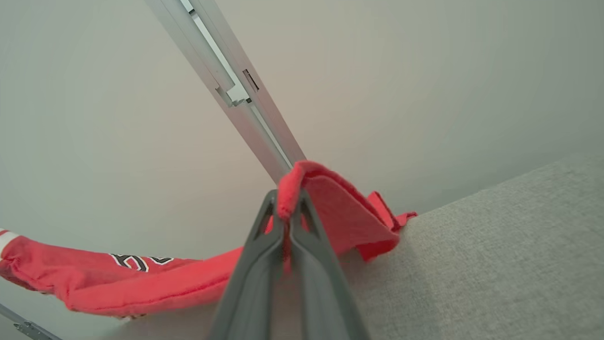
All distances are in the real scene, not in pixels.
From the spot at pixel (113,29), how far is the spot at pixel (136,144)? Round it. Reply in plain English. -> 15 centimetres
Let me know the depth of the spot at pixel (113,29). Round it. Reply in plain English. -> It's roughly 34 centimetres from the lens.
Depth estimate for the spot at pixel (140,93), please. Round it. Reply in plain English. -> The spot at pixel (140,93) sits about 33 centimetres away.
How far is the spot at pixel (187,144) from where the picture was taken? Round it. Reply in plain English. -> About 34 centimetres.
